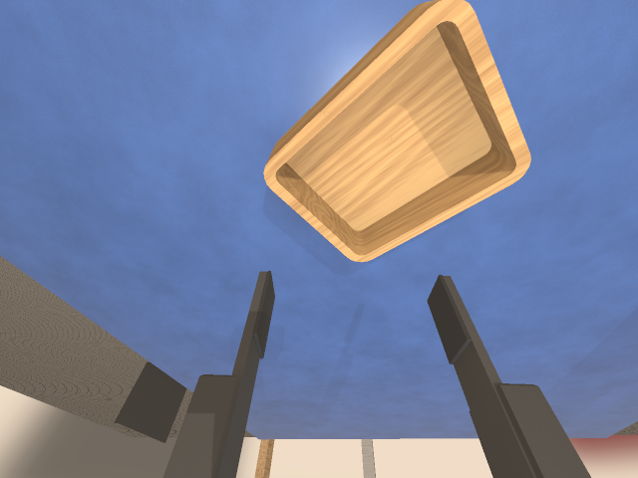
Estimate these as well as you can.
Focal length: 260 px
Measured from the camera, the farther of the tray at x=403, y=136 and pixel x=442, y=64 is the tray at x=403, y=136.
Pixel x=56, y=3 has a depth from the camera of 14.5 cm.
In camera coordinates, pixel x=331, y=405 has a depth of 55.6 cm.
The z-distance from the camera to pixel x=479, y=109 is 15.9 cm.
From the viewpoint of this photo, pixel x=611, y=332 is 33.1 cm away.
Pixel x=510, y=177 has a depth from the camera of 16.3 cm.
